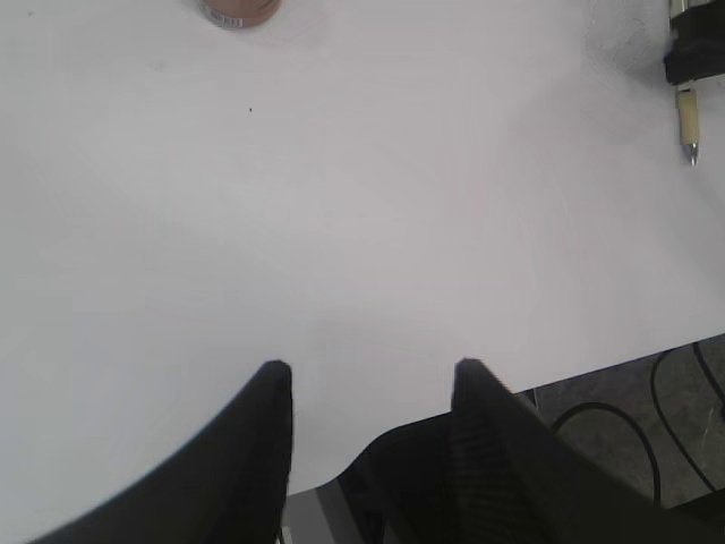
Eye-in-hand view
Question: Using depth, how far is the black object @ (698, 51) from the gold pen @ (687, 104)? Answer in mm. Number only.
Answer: 49

